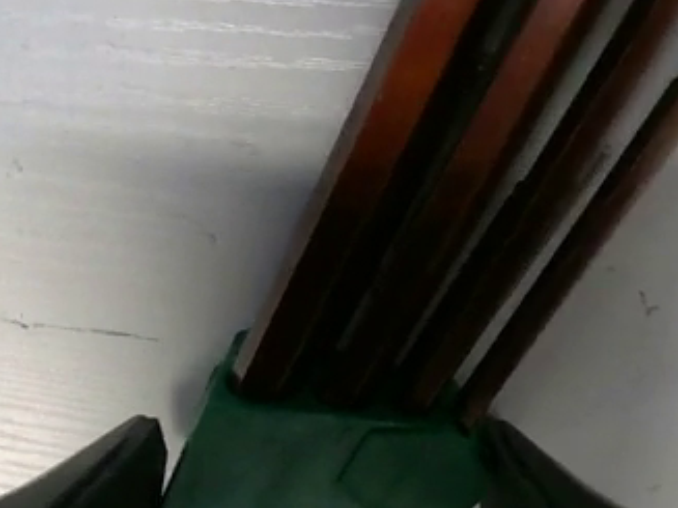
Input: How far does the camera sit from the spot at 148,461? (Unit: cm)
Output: 13.5 cm.
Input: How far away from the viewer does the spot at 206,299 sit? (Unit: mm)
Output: 140 mm.
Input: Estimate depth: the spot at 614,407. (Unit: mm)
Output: 137 mm.
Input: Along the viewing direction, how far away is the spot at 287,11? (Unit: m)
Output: 0.112 m.
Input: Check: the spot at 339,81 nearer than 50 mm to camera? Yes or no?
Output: No.
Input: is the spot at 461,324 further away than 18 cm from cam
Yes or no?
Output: No.
